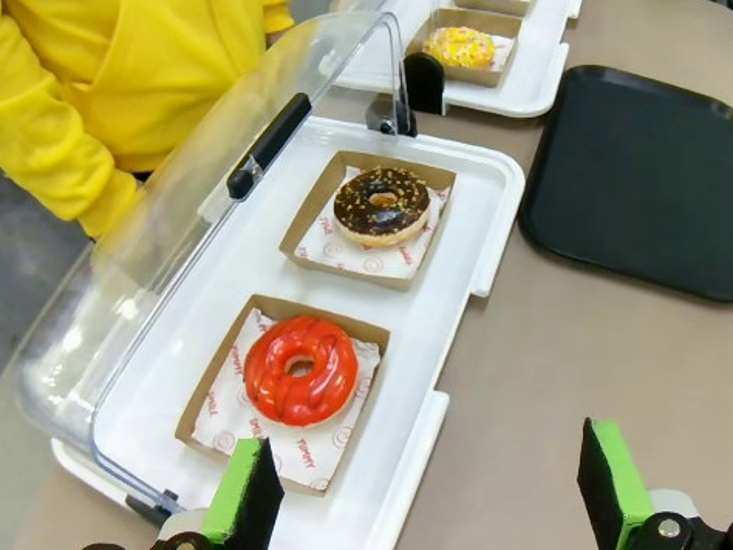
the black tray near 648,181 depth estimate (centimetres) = 55.7
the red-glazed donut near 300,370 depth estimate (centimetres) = 44.4
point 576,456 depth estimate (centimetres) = 39.7
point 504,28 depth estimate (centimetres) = 73.0
